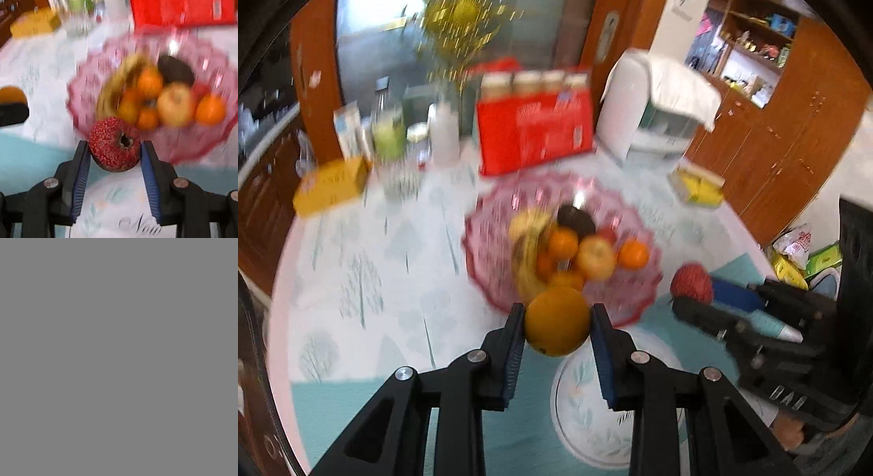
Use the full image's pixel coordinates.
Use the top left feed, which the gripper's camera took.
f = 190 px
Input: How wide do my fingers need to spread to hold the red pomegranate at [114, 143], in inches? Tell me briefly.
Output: About 1.2 inches across.
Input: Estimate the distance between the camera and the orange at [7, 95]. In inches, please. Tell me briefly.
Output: 5.8 inches.
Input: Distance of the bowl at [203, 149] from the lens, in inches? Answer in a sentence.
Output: The bowl at [203, 149] sits about 7.9 inches away.
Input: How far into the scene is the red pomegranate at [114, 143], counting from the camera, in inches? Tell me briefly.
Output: About 4.3 inches.
